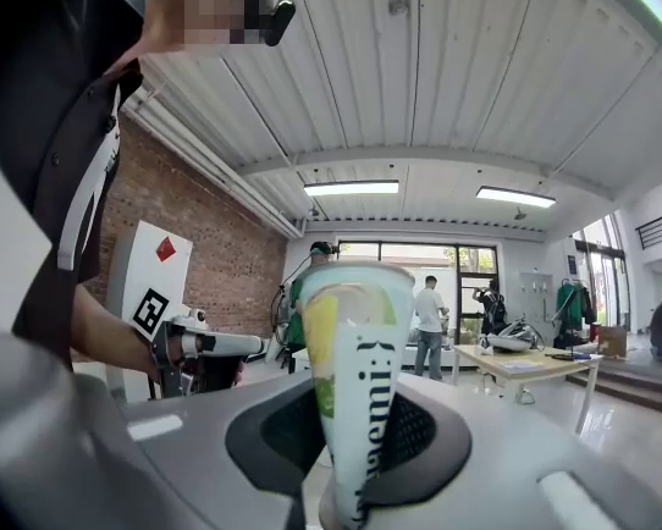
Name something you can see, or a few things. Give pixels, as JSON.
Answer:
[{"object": "can", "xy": [353, 338]}]

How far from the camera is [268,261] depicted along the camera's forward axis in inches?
138.09

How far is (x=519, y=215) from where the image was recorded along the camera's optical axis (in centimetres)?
174.7

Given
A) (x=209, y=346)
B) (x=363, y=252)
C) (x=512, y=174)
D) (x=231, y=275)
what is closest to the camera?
(x=209, y=346)

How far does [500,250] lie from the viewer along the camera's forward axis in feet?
9.06

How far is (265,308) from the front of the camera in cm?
344.3

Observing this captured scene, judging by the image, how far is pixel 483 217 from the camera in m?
2.69

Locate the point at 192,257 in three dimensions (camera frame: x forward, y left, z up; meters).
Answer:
(2.037, 1.702, 0.113)

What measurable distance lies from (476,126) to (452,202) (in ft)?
4.80

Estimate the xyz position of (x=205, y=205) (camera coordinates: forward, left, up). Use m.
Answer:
(2.161, 1.629, 0.769)

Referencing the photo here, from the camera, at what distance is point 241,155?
220.3cm

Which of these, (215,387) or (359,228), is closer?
(215,387)

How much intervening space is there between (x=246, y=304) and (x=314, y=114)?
9.271ft

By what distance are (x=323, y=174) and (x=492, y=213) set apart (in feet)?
9.66

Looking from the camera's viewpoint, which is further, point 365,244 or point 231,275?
point 365,244

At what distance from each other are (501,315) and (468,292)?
3.196 ft

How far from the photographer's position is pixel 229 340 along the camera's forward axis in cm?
22.0

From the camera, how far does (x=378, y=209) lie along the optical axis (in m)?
3.18
